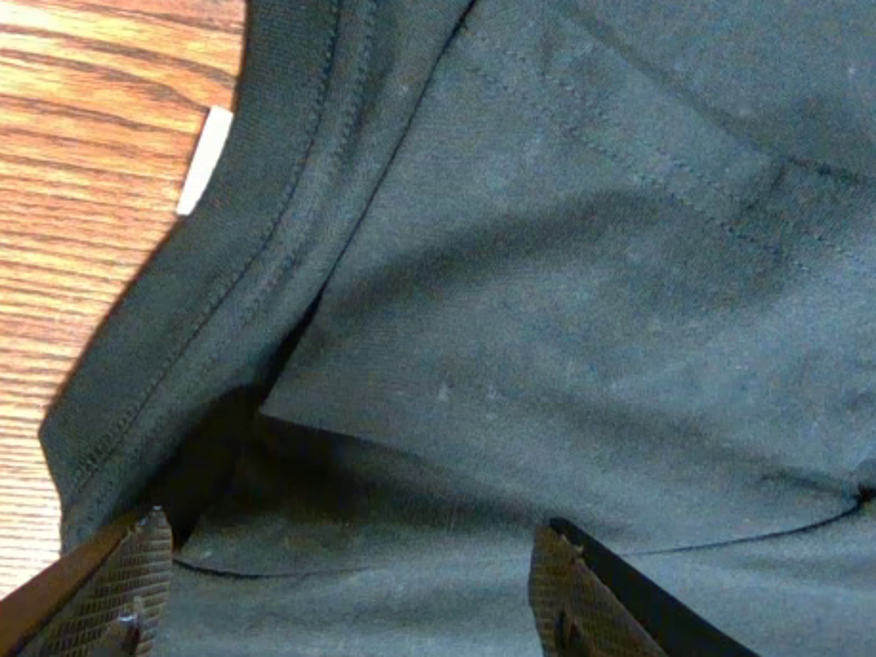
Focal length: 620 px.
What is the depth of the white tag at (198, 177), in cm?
14.3
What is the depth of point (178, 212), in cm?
14.8
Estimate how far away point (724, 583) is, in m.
0.20
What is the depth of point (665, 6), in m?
0.14
